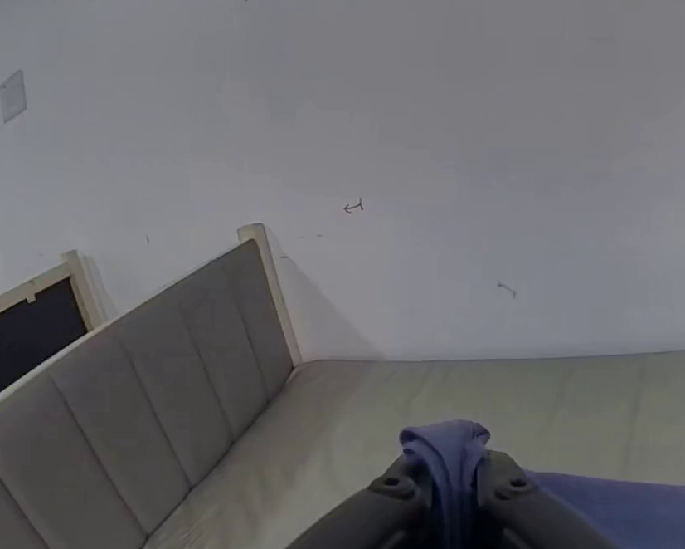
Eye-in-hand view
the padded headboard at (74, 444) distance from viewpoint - 68.0 cm.
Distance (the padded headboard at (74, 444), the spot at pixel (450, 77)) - 98.4 cm.
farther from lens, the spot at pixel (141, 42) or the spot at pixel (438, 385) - The spot at pixel (141, 42).
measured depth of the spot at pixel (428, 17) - 88.3 cm.
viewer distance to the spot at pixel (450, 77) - 91.3 cm.
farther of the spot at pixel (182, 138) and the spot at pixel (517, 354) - The spot at pixel (182, 138).
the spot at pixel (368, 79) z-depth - 98.7 cm.
